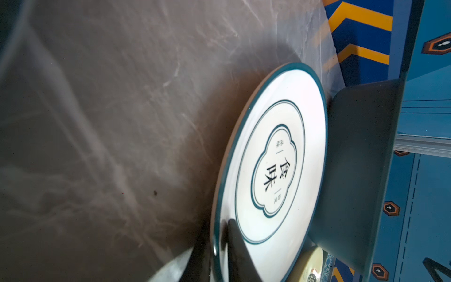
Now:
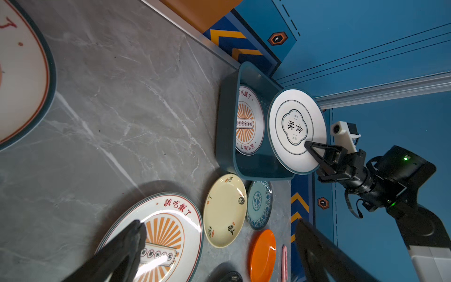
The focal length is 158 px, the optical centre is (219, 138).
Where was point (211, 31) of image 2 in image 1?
[342, 5]
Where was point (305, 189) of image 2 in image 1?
hidden
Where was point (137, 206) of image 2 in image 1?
out of view
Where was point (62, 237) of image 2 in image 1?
out of view
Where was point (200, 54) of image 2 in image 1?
[324, 39]
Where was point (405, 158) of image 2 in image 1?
moved
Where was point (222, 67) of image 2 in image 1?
[336, 70]
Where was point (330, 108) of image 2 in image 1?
[417, 152]
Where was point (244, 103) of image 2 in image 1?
hidden
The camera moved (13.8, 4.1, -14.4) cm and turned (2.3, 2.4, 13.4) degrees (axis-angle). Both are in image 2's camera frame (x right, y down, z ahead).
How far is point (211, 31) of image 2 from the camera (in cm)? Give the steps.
Same point in image 1: (342, 5)
Lens distortion: small, but non-square pixels can throw off triangulation
Depth by eye ≈ 38.0 cm
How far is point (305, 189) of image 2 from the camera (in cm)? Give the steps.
Same point in image 1: hidden, so can't triangulate
Depth by eye ≈ 73.2 cm
